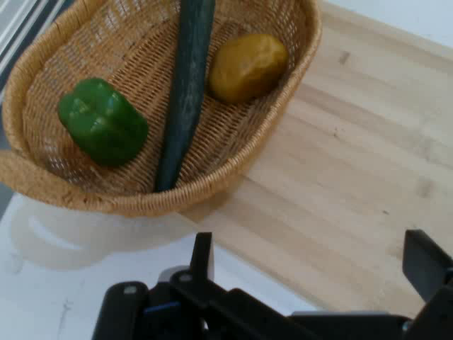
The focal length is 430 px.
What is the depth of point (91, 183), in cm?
44.3
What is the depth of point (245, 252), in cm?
41.3
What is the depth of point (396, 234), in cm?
41.4
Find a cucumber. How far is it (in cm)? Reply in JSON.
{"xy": [197, 12], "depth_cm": 46.5}
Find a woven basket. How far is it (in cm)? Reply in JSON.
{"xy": [120, 42], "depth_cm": 52.6}
